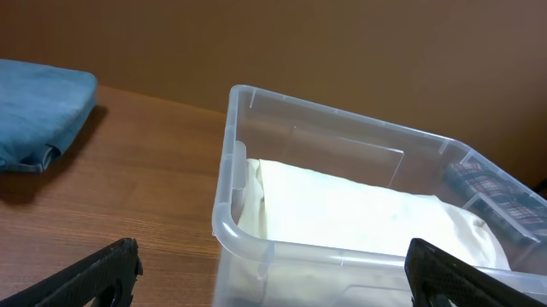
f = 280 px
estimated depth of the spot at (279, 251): 154 mm
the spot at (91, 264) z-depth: 72 mm
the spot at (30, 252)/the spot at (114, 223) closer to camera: the spot at (30, 252)
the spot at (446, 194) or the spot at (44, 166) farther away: the spot at (446, 194)
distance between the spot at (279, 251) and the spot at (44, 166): 319 mm
